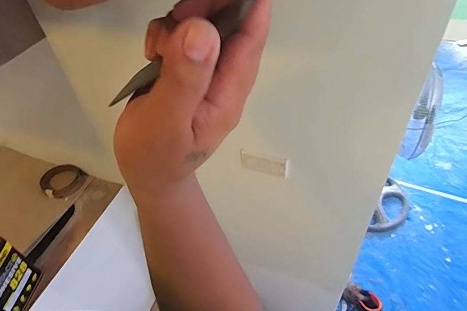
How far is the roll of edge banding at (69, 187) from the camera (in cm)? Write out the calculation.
Edge pixels: (39, 180), (86, 180)
True span ≈ 18.1 cm
Span in pixels = 86 - 39 = 47 px
Focal length ≈ 330 px
Depth = focal length · true span / span in pixels = 330 · 18.1 / 47 = 127.1 cm
